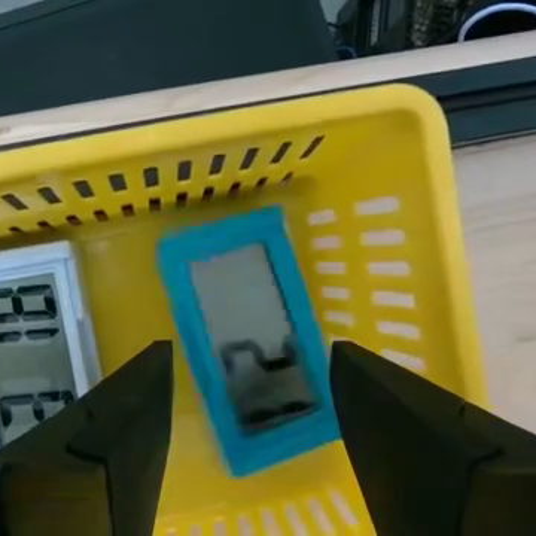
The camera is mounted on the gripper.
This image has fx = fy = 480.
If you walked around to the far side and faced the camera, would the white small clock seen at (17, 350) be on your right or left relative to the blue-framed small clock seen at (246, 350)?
Right
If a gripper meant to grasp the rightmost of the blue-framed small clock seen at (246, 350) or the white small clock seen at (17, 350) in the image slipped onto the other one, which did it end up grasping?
The white small clock
